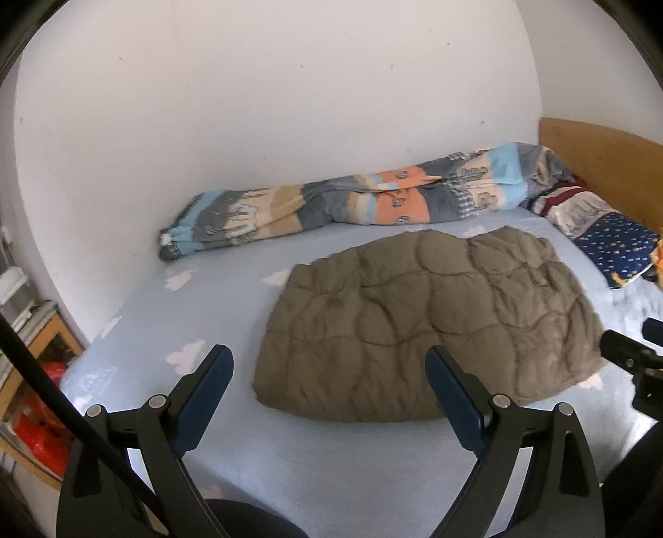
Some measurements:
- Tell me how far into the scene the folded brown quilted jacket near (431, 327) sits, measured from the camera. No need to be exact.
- 0.28 metres
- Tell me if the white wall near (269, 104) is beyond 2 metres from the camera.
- No
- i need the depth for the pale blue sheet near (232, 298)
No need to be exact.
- 0.59 metres
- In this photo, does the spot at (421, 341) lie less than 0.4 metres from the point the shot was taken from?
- Yes
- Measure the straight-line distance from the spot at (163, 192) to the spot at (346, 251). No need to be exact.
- 0.99 metres
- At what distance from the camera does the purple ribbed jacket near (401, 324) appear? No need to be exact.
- I can't answer that: there isn't a purple ribbed jacket in the photo.
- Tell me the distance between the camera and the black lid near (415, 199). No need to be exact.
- I don't see any black lid in this image.
